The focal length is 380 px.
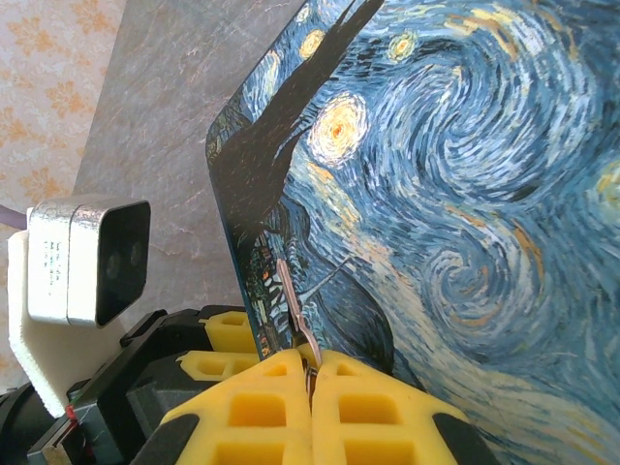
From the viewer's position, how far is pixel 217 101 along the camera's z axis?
327 mm

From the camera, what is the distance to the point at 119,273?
0.14 meters

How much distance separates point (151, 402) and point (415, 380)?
0.289ft

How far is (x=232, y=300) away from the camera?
0.840 ft

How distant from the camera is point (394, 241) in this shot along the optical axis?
9.5cm

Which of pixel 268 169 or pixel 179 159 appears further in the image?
pixel 179 159

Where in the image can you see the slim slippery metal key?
(294, 310)

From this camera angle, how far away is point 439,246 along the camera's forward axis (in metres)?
0.09

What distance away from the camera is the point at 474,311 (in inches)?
3.11

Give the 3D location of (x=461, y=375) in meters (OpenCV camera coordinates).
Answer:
(0.031, 0.030, 0.078)

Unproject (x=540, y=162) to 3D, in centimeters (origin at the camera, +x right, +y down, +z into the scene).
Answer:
(4.6, -1.4, 7.7)

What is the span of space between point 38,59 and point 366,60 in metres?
0.66

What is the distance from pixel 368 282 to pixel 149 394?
83 millimetres

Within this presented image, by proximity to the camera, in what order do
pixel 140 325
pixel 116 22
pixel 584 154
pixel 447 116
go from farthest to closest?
pixel 116 22, pixel 140 325, pixel 447 116, pixel 584 154

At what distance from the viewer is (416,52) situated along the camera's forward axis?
0.334 feet

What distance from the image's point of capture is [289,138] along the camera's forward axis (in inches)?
5.12

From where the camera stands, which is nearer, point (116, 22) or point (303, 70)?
point (303, 70)

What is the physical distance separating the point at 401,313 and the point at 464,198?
1.20 inches
